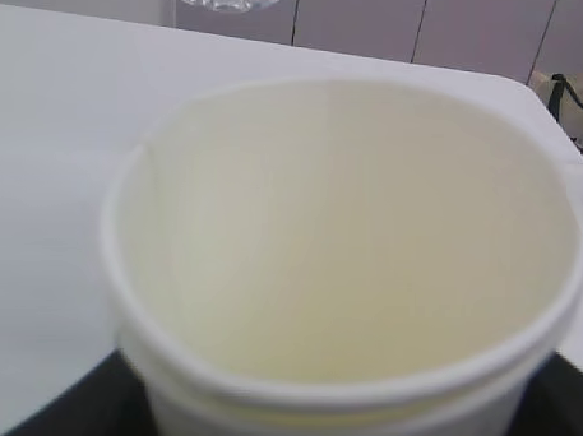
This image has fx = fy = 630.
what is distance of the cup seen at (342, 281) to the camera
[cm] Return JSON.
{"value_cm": 14.0}
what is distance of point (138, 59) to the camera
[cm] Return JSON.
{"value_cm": 42.9}
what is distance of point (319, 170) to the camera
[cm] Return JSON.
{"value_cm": 12.6}
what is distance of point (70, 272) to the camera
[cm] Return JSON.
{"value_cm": 24.7}
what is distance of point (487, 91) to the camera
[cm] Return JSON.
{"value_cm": 47.6}
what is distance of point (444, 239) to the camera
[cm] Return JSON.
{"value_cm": 12.4}
